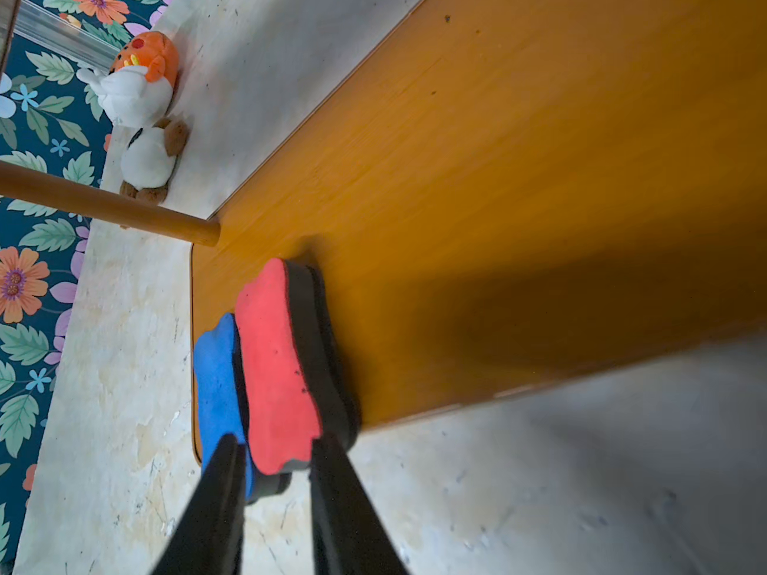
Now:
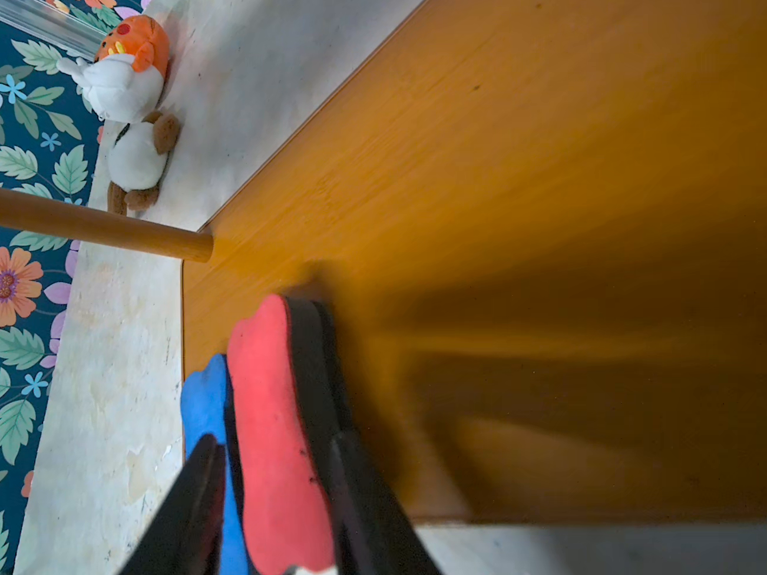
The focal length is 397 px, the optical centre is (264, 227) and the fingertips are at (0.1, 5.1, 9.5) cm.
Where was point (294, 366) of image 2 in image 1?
[291, 311]
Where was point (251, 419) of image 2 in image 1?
[256, 357]
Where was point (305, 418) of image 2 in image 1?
[299, 348]
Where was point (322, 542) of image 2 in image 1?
[312, 436]
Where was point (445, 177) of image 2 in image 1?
[409, 161]
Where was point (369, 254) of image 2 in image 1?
[350, 226]
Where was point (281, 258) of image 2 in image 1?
[279, 237]
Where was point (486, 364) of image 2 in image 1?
[433, 299]
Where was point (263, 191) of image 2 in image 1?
[265, 182]
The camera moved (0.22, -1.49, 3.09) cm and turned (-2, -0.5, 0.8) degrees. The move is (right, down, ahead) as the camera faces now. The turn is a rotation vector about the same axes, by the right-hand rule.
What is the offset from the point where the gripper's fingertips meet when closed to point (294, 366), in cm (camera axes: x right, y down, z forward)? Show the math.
Same point in image 1: (291, 311)
Lens distortion: small
Corrected for the turn = (291, 311) rotated by (2, 0.5, -0.8) degrees = (295, 296)
Parallax in y = 296 - 366 = -70 px
Pixels from centre = 296 - 227 = 69 px
Depth = (focal length * move down - pixels from centre * move ahead) / parallax = (397 * (-1.49) - 69 * 3.09) / (-70) = (-591.53 - 213.21) / (-70) = -804.74 / (-70) = 11.5 cm
Right of the camera ≈ 0.9 cm
Down from the camera ≈ 3.7 cm
Offset = (right, down, depth) - fingertips = (0.9, 3.7, 11.5) - (0.1, 5.1, 9.5) = (0.8, -1.4, 2.0) cm
Between the fingers? no
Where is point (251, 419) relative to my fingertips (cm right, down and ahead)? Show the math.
Same point in image 1: (256, 357)
Lens distortion: small
Corrected for the turn = (256, 357) rotated by (2, 0.5, -0.8) degrees = (261, 342)
Parallax in y = 342 - 419 = -77 px
Pixels from centre = 342 - 227 = 115 px
Depth = (focal length * move down - pixels from centre * move ahead) / parallax = (397 * (-1.49) - 115 * 3.09) / (-77) = (-591.53 - 355.35) / (-77) = -946.88 / (-77) = 12.3 cm
Right of the camera ≈ -0.4 cm
Down from the camera ≈ 5.6 cm
Offset = (right, down, depth) - fingertips = (-0.4, 5.6, 12.3) - (0.1, 5.1, 9.5) = (-0.5, 0.5, 2.8) cm
Between the fingers? no
